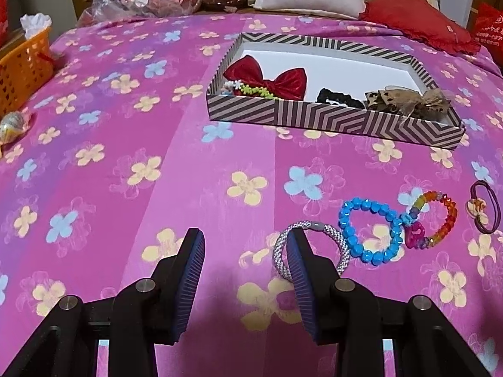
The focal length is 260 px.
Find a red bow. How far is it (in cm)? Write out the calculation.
Pixel: (290, 83)
Edges: (227, 67), (305, 86)
Span in pixels = √((305 − 227)² + (86 − 67)²) = 80 px
Real span ≈ 10.7 cm
Depth = focal length × real span ÷ span in pixels = 260 × 10.7 ÷ 80 = 34.8 cm
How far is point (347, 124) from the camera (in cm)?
28.0
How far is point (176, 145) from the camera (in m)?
0.28
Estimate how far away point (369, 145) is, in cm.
27.8
